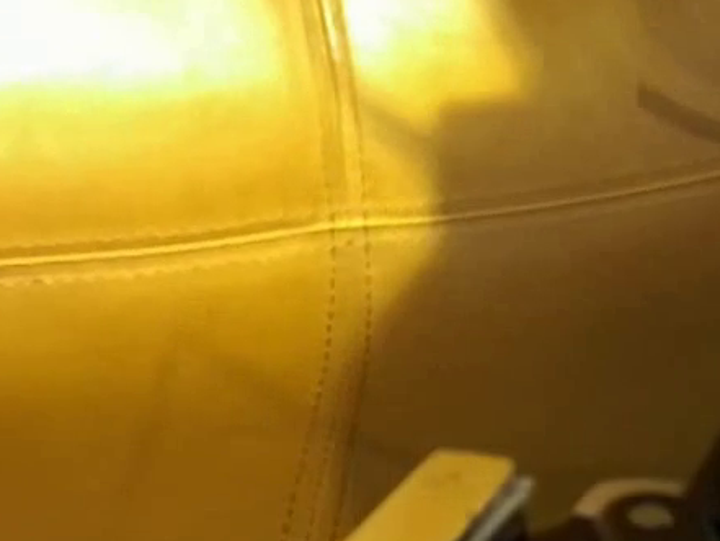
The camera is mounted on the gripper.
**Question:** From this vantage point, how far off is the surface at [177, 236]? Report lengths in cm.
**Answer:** The surface at [177, 236] sits about 42.2 cm away.

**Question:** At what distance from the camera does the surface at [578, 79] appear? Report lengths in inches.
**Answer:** Around 15.4 in.

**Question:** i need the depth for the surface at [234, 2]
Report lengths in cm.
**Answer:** About 40.2 cm.

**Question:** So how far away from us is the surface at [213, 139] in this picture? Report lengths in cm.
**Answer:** I'd say 41.5 cm.

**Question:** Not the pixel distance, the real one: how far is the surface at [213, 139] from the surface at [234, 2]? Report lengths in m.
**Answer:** Approximately 0.045 m.

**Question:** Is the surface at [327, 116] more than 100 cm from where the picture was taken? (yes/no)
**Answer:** No.

